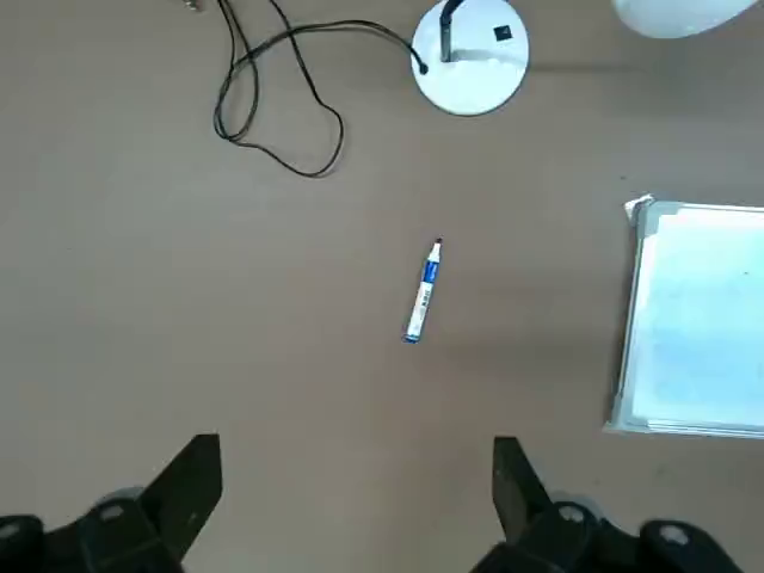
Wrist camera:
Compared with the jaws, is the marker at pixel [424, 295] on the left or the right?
I'd say right.

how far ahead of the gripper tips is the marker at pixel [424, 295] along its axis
Something like 17.1 inches.

